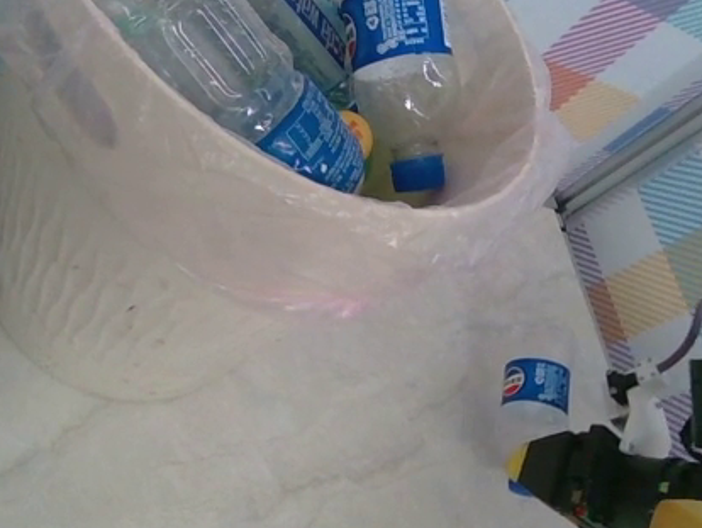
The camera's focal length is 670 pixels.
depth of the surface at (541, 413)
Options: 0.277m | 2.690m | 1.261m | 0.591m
0.591m
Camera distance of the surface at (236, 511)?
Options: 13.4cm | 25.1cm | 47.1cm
47.1cm
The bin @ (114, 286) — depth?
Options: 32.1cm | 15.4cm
32.1cm
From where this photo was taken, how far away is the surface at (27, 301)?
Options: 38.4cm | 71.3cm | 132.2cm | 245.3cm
38.4cm
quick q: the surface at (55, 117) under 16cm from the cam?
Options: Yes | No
No
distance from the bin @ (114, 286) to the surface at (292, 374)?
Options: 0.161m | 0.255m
0.255m
